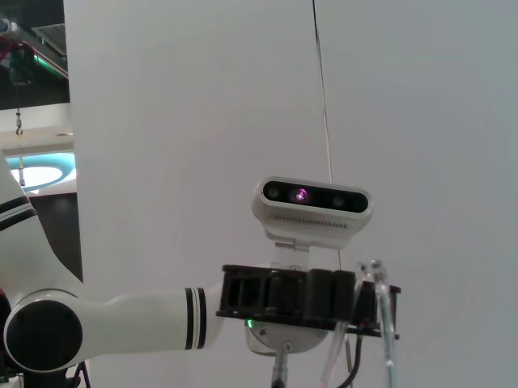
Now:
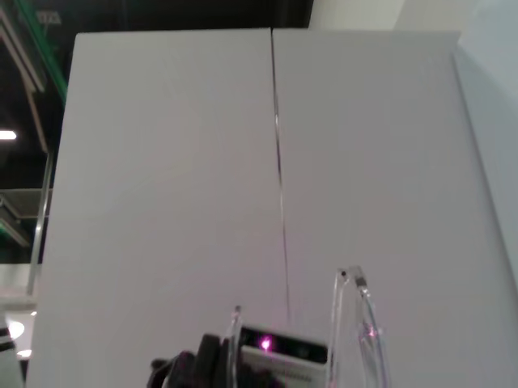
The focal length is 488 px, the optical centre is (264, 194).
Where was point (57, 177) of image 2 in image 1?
[63, 14]
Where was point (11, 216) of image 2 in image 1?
[56, 53]
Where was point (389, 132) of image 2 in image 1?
out of view
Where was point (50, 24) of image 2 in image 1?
out of view
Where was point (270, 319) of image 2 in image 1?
[306, 150]
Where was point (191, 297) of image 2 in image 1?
[223, 134]
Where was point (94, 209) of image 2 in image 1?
[109, 47]
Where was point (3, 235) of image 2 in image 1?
[53, 74]
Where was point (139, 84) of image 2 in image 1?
out of view
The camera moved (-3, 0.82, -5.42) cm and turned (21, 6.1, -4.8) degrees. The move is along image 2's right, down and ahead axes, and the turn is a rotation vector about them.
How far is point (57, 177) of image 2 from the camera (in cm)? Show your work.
In image 1: (63, 14)
Lens distortion: small
Without the rotation = (63, 14) rotated by (-21, -6.1, 4.8) degrees = (24, 179)
Parallax in x = 24 - 57 = -33 px
Pixels from centre = 24 - 264 = -240 px
Depth = (focal length * move right - pixels from centre * move ahead) / parallax = (488 * (-3) - (-240) * (-5.42)) / (-33) = (-1464 - 1300.8) / (-33) = -2764.8 / (-33) = 83.8 cm
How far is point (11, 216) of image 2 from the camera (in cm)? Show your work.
In image 1: (56, 53)
Lens distortion: small
Without the rotation = (56, 53) rotated by (-21, -6.1, 4.8) degrees = (7, 214)
Parallax in x = 7 - 11 = -4 px, too small to triangulate
Depth by eye ~ 509.8 cm
